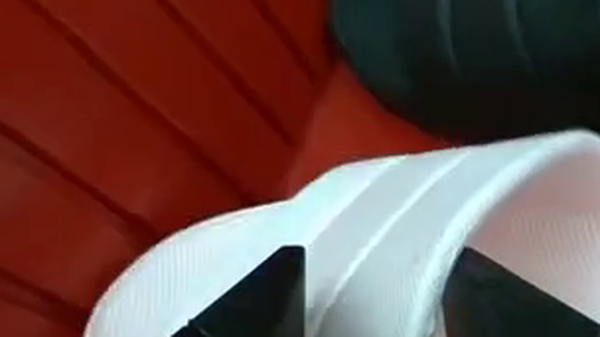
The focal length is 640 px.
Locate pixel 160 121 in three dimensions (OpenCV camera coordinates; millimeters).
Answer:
(-45, -15, 210)

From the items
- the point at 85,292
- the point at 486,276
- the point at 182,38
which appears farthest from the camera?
the point at 182,38

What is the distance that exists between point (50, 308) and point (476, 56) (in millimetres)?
146

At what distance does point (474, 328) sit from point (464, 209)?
2.4 cm

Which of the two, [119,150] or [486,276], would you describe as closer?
[486,276]

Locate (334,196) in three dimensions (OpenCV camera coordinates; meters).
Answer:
(0.008, 0.006, 0.141)

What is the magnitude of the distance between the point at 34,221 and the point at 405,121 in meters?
0.138

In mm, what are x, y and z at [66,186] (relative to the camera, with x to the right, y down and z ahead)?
(-67, 5, 185)

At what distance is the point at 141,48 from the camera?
0.665 feet

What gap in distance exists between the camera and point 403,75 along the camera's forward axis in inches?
8.96

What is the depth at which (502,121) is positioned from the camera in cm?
20.6

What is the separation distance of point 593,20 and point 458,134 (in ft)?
0.240

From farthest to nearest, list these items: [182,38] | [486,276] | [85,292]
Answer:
[182,38], [85,292], [486,276]

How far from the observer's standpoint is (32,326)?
0.586 feet

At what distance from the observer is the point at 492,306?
0.268 feet

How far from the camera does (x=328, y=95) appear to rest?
0.910ft

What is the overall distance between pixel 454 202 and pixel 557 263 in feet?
0.151

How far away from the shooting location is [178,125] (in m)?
0.216

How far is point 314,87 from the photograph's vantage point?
0.896ft

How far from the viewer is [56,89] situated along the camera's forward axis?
180 millimetres

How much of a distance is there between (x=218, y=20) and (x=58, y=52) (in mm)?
65
